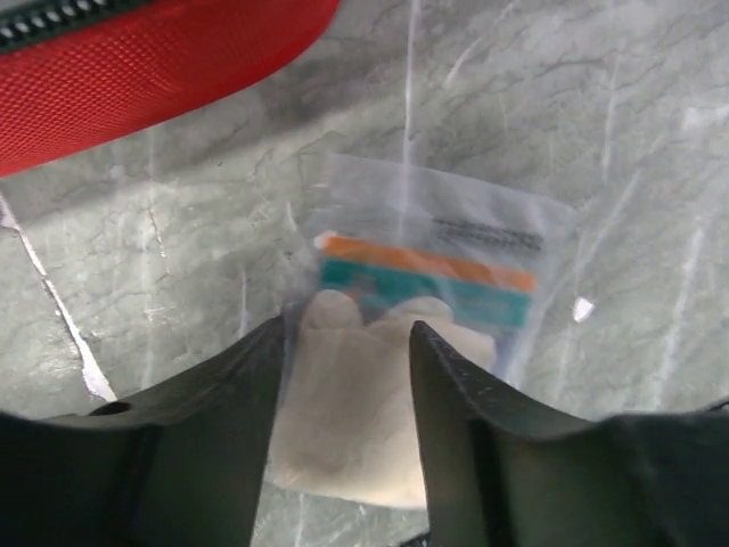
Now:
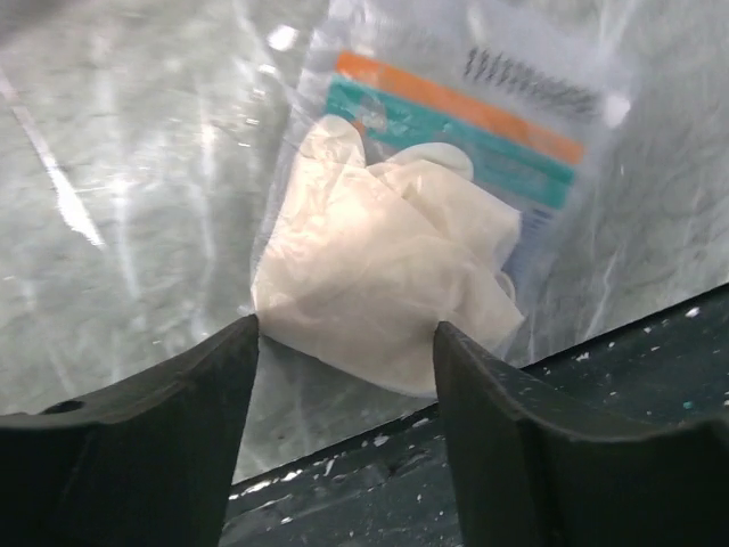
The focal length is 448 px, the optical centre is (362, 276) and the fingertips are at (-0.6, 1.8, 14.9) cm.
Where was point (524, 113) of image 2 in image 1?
[485, 260]
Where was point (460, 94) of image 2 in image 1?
[432, 255]
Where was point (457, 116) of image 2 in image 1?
[432, 273]
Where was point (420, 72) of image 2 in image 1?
[398, 244]
